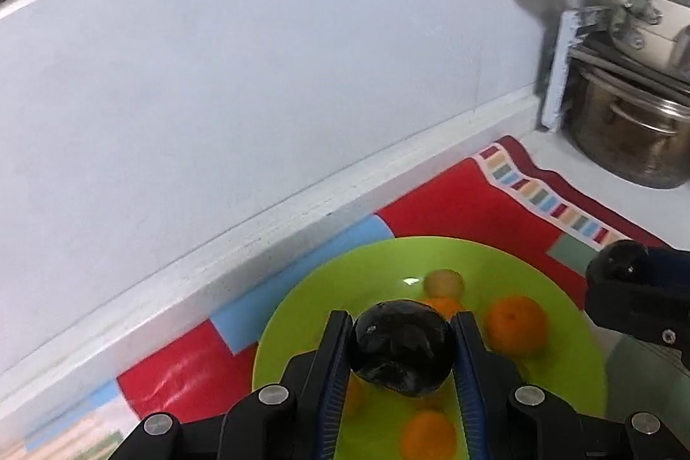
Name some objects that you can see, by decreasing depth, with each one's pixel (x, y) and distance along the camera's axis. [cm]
orange fruit: [446, 306]; 22.5 cm
orange fruit: [515, 326]; 22.0 cm
orange fruit: [356, 392]; 20.1 cm

